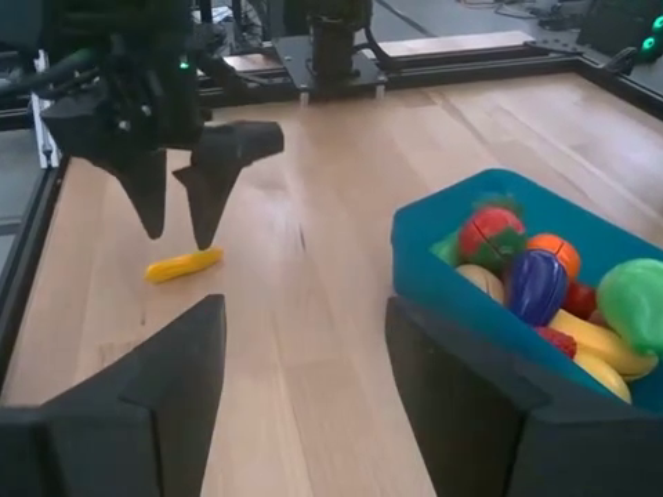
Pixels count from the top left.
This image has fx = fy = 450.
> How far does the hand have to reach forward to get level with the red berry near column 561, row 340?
~13.2 centimeters
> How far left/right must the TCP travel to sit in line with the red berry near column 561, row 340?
16.2 centimeters to the right
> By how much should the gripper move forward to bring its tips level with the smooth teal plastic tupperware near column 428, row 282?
~19.2 centimeters
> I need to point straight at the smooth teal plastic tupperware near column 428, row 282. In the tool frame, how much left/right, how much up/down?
10.1 centimeters to the right; 7.9 centimeters down
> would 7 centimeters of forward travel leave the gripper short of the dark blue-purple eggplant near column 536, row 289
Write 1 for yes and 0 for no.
1
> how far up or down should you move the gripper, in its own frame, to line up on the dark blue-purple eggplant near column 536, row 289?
6.9 centimeters down
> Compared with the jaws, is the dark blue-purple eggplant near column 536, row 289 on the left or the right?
Right
